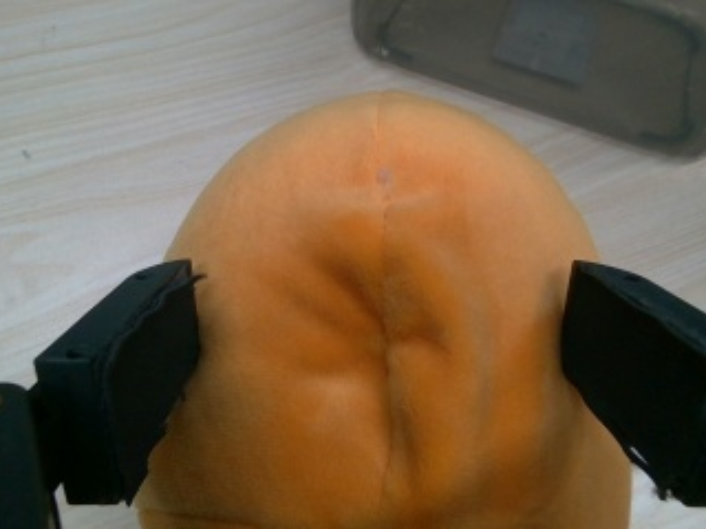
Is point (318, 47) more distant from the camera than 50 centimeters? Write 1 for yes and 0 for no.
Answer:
0
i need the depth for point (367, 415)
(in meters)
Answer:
0.082 meters
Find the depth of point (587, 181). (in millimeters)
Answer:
235 millimeters
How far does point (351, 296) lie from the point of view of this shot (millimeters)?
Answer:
84 millimeters
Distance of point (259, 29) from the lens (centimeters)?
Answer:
26.2 centimeters
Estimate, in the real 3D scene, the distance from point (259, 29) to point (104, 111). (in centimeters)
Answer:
9.5 centimeters
